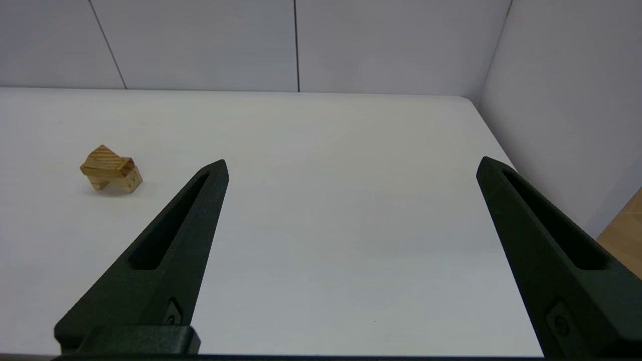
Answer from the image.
**Question:** depth of the spot at <42, 179>
Measure in centimeters.
**Answer:** 45.5cm

**Question:** Tell me the distance from the camera to the spot at <586, 80>. Measure in centimeters.
**Answer:** 36.9cm

**Question:** Which object lies further away from the lens, the spot at <338, 334> or the spot at <263, 184>?
**Answer:** the spot at <263, 184>

